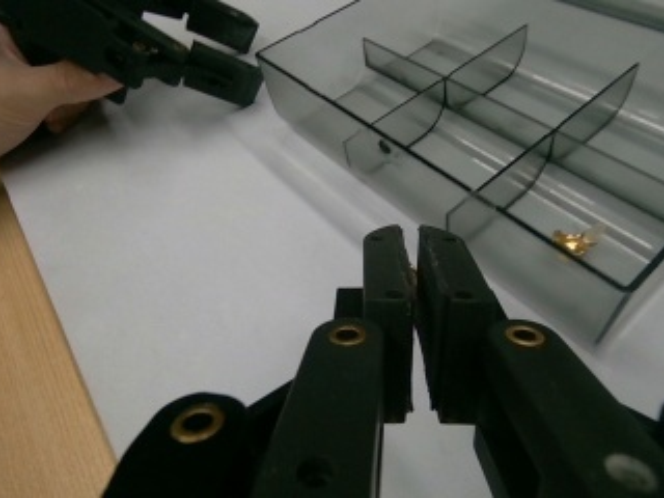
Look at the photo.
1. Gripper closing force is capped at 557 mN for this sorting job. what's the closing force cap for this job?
The closing force is capped at 557 mN.
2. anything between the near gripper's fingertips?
maybe a tiny gold-coloured bit, mostly hidden
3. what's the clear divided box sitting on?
a plain white surface
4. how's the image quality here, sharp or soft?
It's a bit soft and grainy, but the main objects are still easy to make out.
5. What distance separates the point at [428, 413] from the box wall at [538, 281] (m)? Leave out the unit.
0.055
